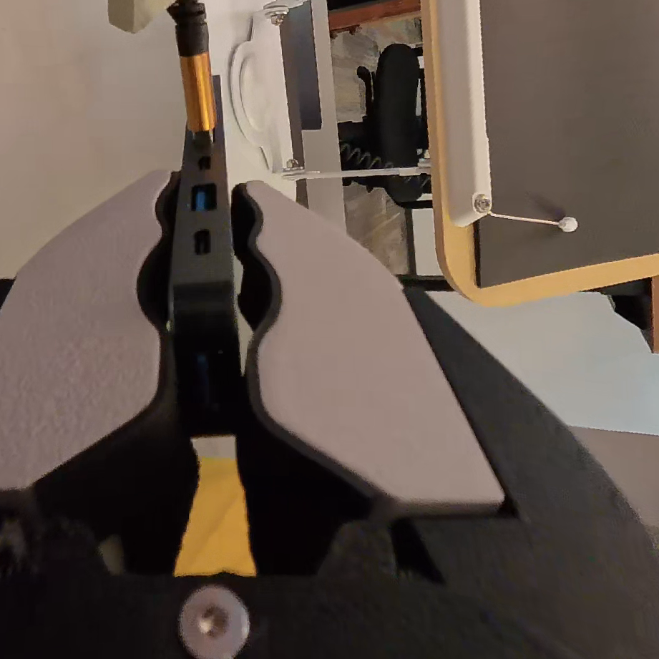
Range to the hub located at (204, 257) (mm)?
94 mm

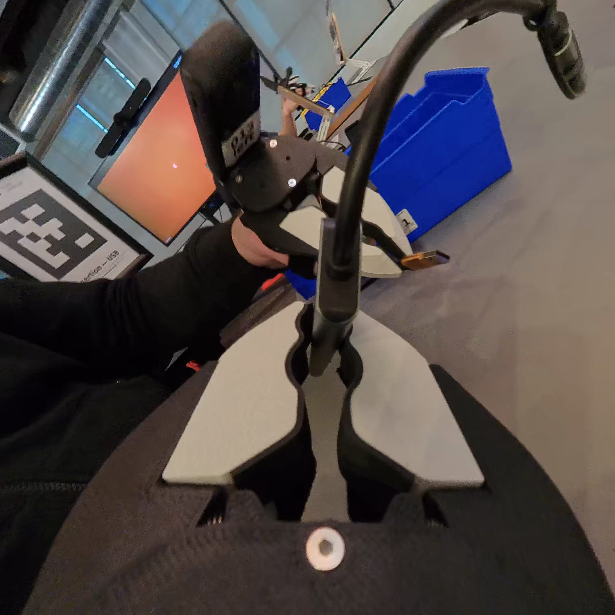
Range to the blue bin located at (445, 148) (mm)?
330 mm

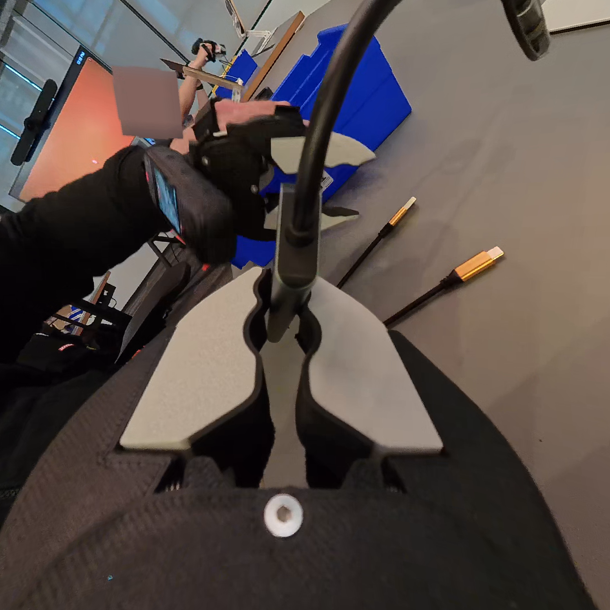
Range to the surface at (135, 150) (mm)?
297 mm

